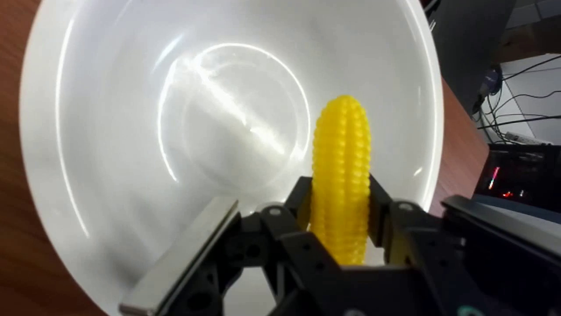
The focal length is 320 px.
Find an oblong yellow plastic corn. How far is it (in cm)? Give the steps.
Position in the image: (342, 134)
Edges: (312, 178), (369, 180)
Size in pixels = sqrt((369 - 312)^2 + (180 - 178)^2) = 57 px
Actual size: about 2.6 cm
Distance from the camera = focal length * actual size / size in pixels = 320 * 2.6 / 57 = 14.6 cm
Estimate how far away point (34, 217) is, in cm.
15.2
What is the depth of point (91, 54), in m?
0.11
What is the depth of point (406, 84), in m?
0.20
